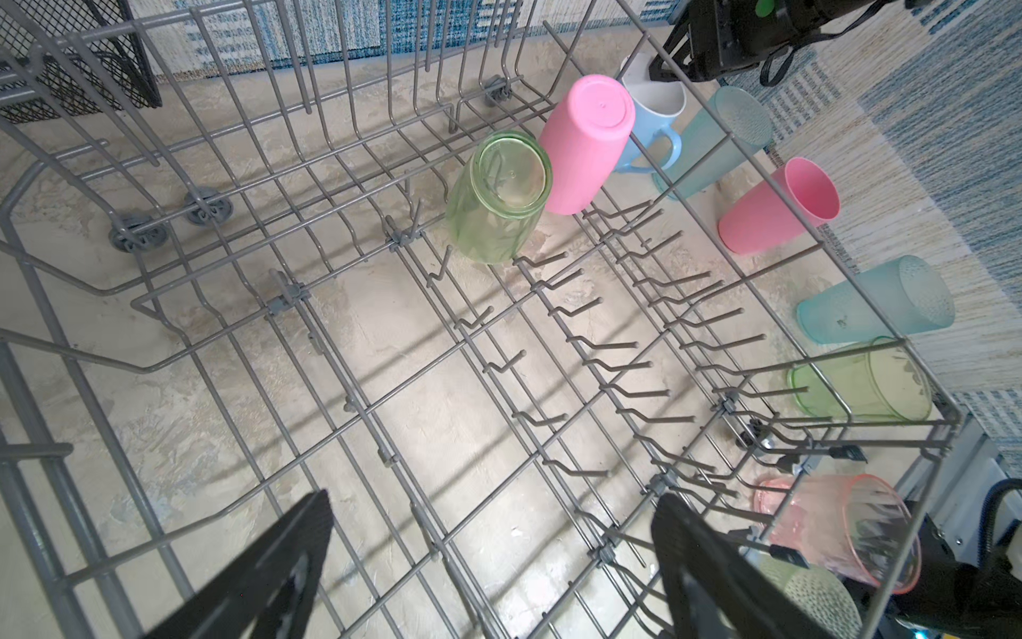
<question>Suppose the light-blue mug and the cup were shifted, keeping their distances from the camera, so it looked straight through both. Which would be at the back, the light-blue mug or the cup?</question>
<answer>The light-blue mug</answer>
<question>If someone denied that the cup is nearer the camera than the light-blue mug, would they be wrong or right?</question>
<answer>Wrong</answer>
